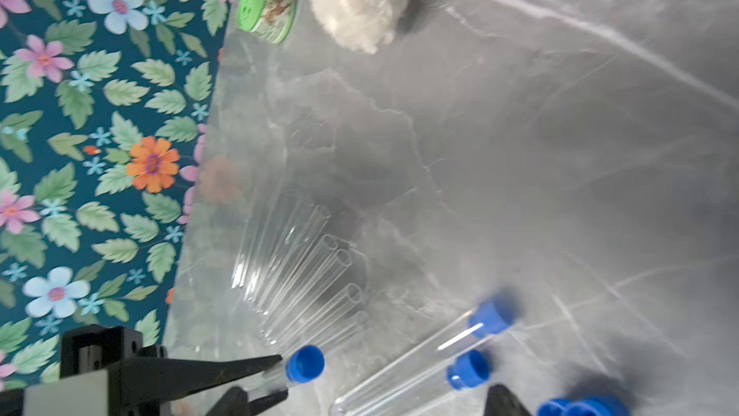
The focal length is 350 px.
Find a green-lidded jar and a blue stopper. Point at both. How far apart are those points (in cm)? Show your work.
Green-lidded jar: pixel (266, 13), depth ≈ 43.4 cm
Blue stopper: pixel (469, 368), depth ≈ 17.5 cm
Gap across the image ≈ 34.6 cm
Depth gap = 43.4 - 17.5 = 25.9 cm
Total distance = √(gap across the image² + depth gap²) = √(34.6² + 25.9²) = 43.2 cm
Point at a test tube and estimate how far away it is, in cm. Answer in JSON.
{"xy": [486, 321], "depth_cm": 17.2}
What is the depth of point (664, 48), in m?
0.149
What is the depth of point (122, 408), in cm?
16.8
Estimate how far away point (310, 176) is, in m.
0.353
